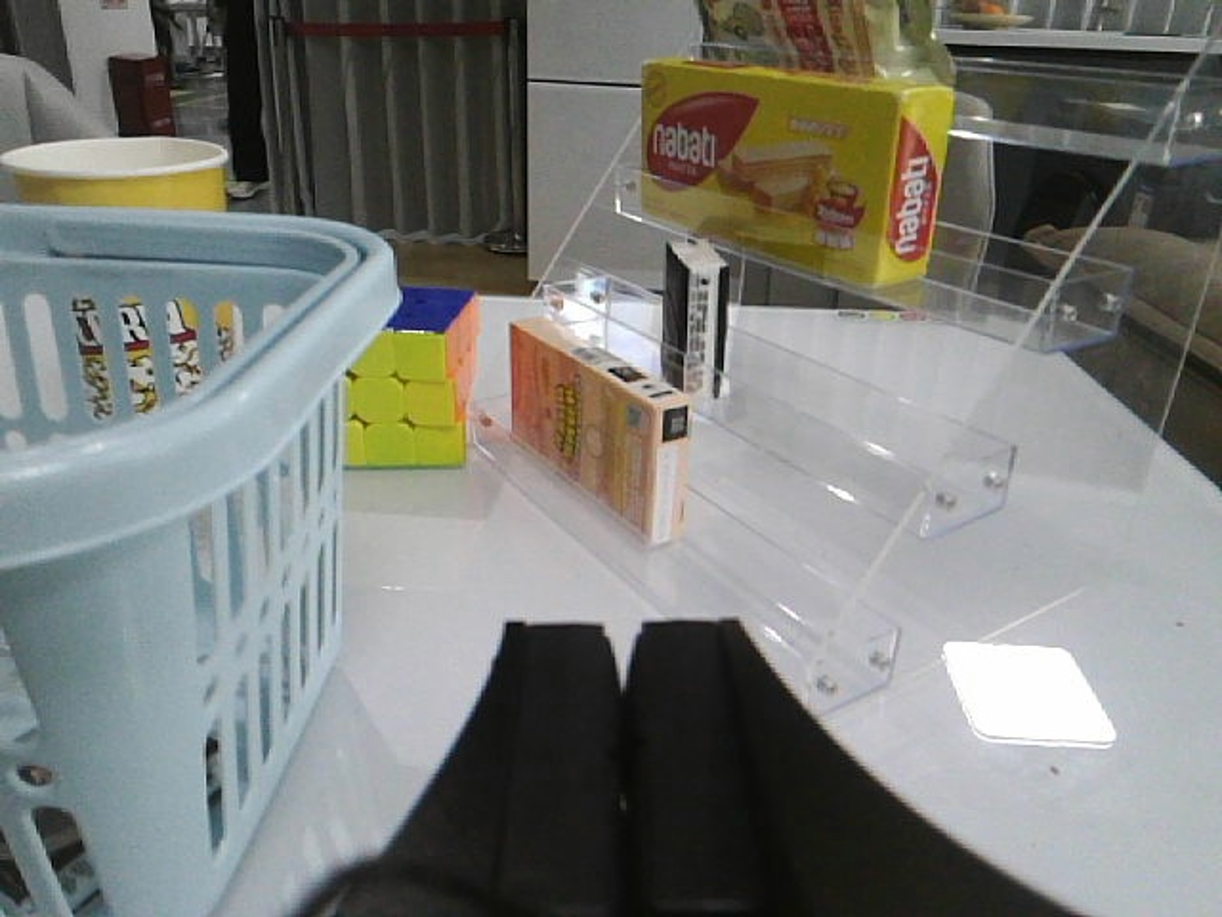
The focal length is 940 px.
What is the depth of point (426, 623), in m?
0.444
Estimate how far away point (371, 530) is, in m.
0.518
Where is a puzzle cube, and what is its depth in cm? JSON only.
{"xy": [413, 377], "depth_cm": 55.3}
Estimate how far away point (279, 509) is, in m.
0.291
